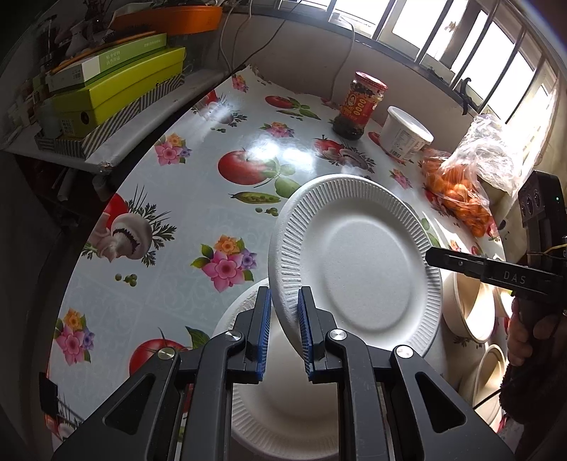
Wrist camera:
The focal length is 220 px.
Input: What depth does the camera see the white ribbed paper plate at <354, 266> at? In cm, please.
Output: About 15.2 cm
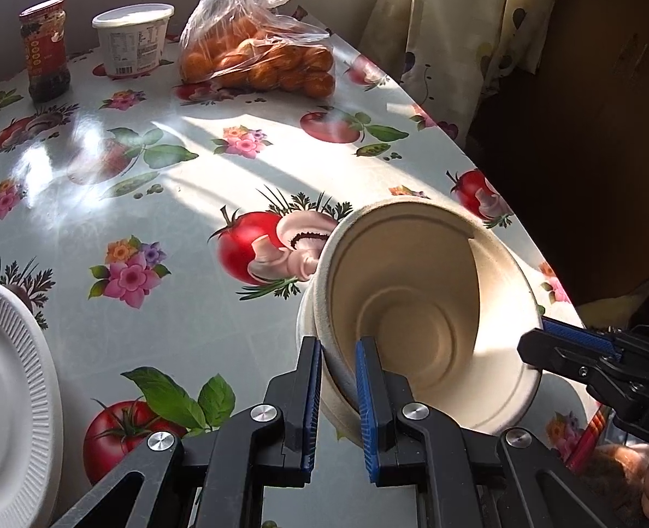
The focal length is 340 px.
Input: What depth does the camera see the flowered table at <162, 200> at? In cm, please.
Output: About 24.2 cm
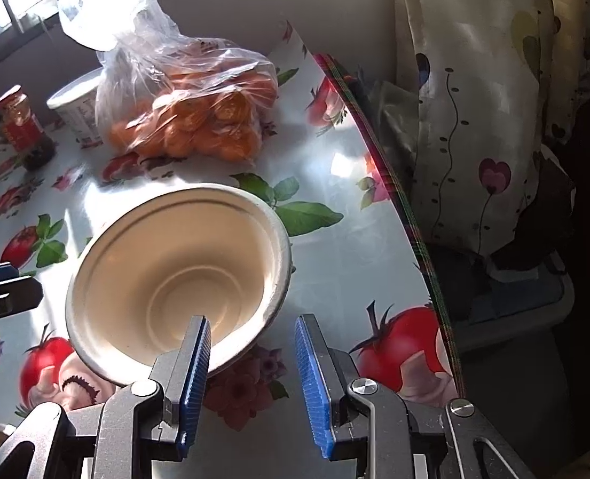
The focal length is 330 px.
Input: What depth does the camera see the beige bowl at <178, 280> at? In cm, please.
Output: About 21.1 cm
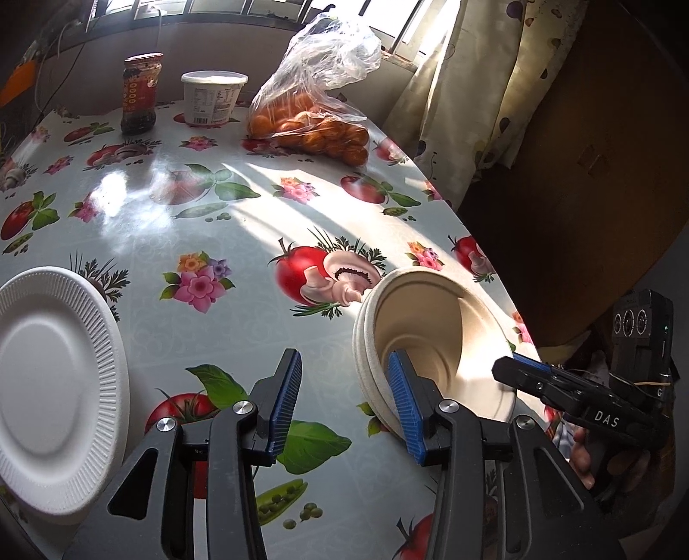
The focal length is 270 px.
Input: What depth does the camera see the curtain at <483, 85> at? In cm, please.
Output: About 39.8 cm
